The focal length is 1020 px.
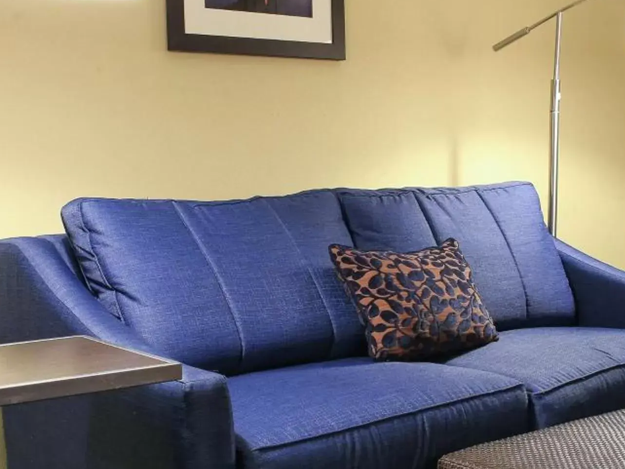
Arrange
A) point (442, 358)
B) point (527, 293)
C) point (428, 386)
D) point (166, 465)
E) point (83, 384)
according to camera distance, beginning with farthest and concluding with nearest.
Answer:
point (527, 293)
point (442, 358)
point (428, 386)
point (166, 465)
point (83, 384)

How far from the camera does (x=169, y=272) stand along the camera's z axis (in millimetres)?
2302

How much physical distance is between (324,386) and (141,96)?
3.49 feet

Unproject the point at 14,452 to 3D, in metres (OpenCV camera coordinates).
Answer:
(-0.71, 0.52, 2.41)

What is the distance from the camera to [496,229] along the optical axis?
9.87 feet

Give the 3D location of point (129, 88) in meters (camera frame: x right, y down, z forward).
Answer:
(-0.48, -0.38, 2.72)

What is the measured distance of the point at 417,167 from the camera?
336cm

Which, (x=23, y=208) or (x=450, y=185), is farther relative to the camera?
(x=450, y=185)

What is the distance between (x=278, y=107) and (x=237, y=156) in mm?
207

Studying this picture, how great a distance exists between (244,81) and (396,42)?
60cm

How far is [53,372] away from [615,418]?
3.91ft

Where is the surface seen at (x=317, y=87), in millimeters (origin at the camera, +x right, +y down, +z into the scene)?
(17, -441, 3107)

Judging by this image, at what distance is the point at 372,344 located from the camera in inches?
94.9

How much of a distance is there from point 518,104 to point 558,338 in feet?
4.01

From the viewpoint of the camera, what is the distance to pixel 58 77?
2.61m

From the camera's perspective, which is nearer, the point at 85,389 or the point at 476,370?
the point at 85,389

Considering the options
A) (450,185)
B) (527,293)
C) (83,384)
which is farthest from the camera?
(450,185)

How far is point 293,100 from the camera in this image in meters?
3.06

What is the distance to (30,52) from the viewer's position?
2.56 meters

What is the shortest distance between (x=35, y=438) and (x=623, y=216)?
2610mm

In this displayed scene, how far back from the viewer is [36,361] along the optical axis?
1.60 metres

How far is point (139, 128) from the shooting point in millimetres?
2742

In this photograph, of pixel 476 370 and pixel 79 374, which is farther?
pixel 476 370
